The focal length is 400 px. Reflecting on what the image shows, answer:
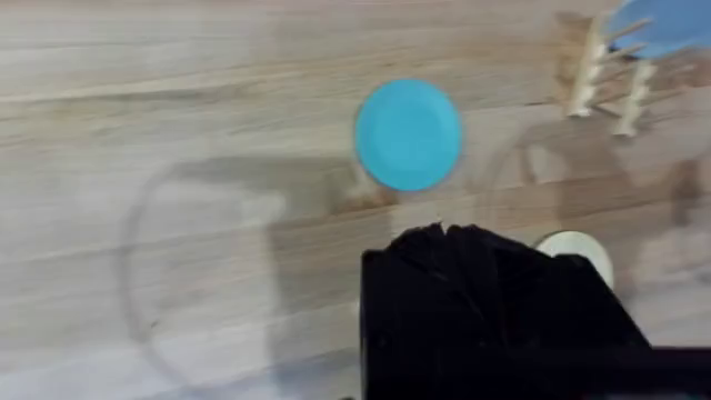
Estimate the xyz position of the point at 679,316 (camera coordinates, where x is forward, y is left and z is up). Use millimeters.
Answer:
(507, -410, -141)

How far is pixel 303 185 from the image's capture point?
408mm

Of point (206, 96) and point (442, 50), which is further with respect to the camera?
point (442, 50)

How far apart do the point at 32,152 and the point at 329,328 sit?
0.317 m

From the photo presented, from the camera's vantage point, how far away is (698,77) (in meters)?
0.503

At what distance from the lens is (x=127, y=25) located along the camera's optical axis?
37.6 cm

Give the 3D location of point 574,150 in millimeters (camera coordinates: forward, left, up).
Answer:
(471, -259, 62)

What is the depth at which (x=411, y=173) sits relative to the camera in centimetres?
42.5

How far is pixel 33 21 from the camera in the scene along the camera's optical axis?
361mm

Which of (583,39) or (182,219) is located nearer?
(182,219)

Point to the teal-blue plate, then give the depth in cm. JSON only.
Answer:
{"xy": [408, 132], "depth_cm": 42.5}

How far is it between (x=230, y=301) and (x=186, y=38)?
0.840 feet

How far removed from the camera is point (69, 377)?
1.184 feet

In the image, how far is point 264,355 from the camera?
398 millimetres

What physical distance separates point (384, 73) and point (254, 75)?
13.3 centimetres

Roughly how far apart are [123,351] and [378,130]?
12.63 inches

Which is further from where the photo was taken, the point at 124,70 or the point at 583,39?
the point at 583,39

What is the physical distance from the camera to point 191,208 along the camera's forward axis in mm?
386
